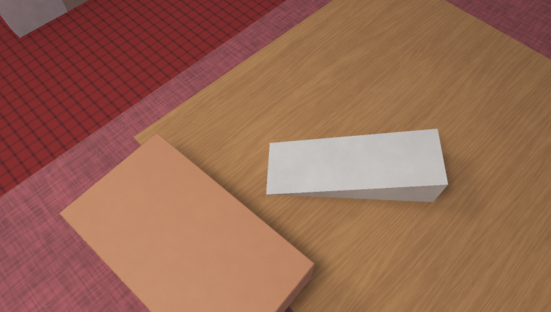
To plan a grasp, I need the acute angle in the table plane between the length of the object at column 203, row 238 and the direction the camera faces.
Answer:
48 degrees
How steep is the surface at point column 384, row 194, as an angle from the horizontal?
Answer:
90 degrees
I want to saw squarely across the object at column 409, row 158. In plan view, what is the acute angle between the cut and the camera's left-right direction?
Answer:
86 degrees
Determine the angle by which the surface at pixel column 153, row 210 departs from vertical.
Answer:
90 degrees
